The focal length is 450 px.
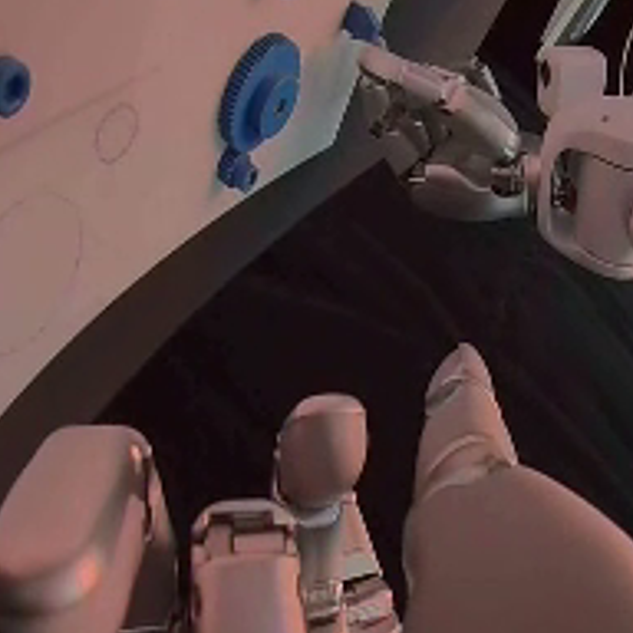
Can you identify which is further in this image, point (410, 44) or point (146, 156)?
point (410, 44)

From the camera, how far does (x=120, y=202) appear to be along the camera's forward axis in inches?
8.89

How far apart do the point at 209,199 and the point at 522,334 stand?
1.12 meters

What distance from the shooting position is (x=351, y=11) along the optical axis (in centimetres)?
30.6

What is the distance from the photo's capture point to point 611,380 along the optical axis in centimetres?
125.8

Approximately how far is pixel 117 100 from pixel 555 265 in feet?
5.29

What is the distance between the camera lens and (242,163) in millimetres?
289

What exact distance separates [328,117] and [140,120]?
8.35 inches

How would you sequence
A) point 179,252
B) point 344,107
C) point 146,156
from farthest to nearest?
point 344,107 → point 179,252 → point 146,156

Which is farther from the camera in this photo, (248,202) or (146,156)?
(248,202)

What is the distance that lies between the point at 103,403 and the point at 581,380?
1.31 meters

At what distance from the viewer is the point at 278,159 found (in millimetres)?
359

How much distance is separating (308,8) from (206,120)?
0.273ft

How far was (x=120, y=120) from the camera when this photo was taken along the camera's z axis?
0.645 feet

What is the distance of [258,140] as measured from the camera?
0.926 feet

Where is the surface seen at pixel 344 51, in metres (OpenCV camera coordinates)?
(0.013, -0.167, 0.342)

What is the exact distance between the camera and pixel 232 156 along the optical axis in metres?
0.29

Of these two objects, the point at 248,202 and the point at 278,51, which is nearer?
the point at 278,51

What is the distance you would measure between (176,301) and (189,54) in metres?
0.18

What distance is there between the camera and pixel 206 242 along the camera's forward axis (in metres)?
0.35

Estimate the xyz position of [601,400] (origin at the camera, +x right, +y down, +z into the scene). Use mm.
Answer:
(875, 169, 1179)

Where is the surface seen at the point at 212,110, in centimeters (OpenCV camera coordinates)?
(-6.0, -9.4, 25.3)

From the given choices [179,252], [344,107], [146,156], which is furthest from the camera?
[344,107]
